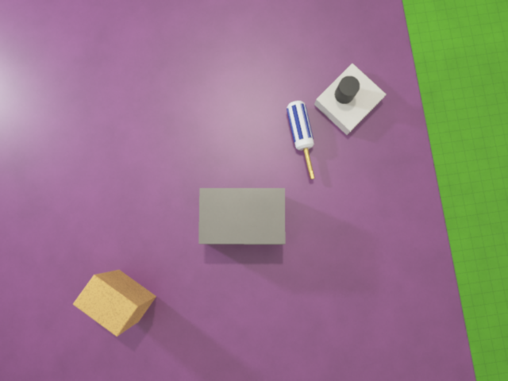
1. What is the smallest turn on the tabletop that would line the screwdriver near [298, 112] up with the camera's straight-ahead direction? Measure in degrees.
about 11°
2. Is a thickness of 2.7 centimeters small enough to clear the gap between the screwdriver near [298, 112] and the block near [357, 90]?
no
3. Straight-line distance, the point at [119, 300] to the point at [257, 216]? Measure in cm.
about 16.7 centimeters
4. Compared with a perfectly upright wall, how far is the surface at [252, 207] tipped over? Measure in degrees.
about 90°
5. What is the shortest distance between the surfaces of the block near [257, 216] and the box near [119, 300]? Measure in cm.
about 8.6 centimeters
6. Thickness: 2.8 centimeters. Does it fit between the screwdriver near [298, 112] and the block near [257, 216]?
yes
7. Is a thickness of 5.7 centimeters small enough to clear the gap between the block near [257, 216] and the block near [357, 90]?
yes
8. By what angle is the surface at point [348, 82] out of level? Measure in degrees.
about 0°
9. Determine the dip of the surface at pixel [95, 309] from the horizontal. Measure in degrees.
about 0°
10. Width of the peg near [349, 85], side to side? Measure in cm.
about 2.5 centimeters
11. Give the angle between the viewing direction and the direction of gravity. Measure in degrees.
about 7°
